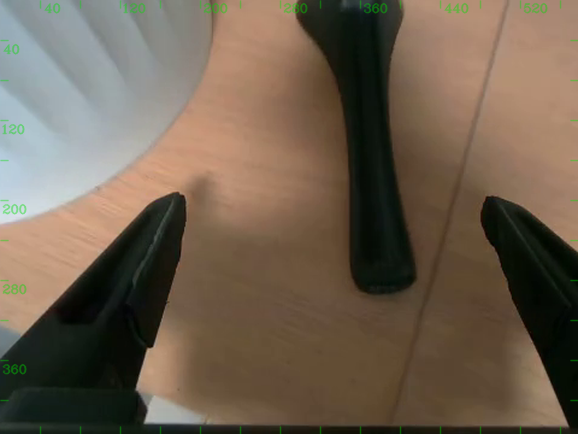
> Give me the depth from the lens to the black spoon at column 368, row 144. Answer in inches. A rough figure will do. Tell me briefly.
I'd estimate 6 inches.
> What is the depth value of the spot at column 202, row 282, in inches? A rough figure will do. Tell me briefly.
About 6 inches.
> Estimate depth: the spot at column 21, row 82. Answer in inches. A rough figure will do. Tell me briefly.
5 inches.
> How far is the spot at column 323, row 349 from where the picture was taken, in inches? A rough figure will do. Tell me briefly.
About 5 inches.
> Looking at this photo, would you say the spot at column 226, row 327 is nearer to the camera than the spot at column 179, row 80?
yes
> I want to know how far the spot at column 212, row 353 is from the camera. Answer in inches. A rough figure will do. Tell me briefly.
Its depth is about 6 inches.
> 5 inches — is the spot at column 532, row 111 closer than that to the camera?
no
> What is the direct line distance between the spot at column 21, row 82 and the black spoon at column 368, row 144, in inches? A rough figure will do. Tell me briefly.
Straight line: 5 inches.
